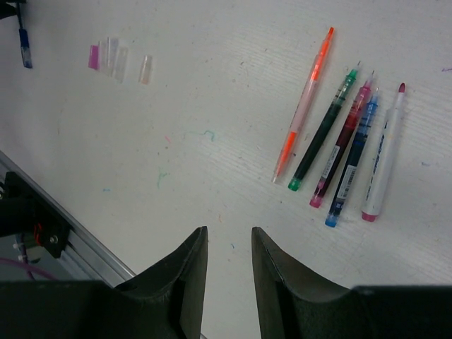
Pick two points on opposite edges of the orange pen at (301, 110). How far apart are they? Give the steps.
Physical size ≈ 13.9 cm
Opposite edges: (277, 177), (332, 27)
Apparent size = √((332 - 277)² + (177 - 27)²) = 160 px
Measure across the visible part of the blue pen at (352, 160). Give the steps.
Physical size ≈ 12.2 cm
Opposite edges: (330, 226), (377, 88)
Apparent size = √((377 - 330)² + (226 - 88)²) = 146 px
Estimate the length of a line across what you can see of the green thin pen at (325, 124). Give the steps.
Physical size ≈ 12.2 cm
Opposite edges: (292, 190), (358, 62)
Apparent size = √((358 - 292)² + (190 - 62)²) = 144 px
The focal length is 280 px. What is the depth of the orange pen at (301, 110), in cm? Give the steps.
Depth = focal length · physical size / apparent size = 280 · 13.9 / 160 = 24.3 cm
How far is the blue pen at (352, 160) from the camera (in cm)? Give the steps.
Depth = focal length · physical size / apparent size = 280 · 12.2 / 146 = 23.4 cm
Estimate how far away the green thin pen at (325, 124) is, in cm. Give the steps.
Depth = focal length · physical size / apparent size = 280 · 12.2 / 144 = 23.7 cm
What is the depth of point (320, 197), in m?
0.25
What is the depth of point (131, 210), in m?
0.38
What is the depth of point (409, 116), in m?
0.22
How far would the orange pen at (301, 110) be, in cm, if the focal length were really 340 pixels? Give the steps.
Depth = focal length · physical size / apparent size = 340 · 13.9 / 160 = 29.5 cm
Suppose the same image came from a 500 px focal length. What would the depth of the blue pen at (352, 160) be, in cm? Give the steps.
Depth = focal length · physical size / apparent size = 500 · 12.2 / 146 = 41.8 cm
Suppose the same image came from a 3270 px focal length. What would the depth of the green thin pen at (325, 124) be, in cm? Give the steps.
Depth = focal length · physical size / apparent size = 3270 · 12.2 / 144 = 277.0 cm
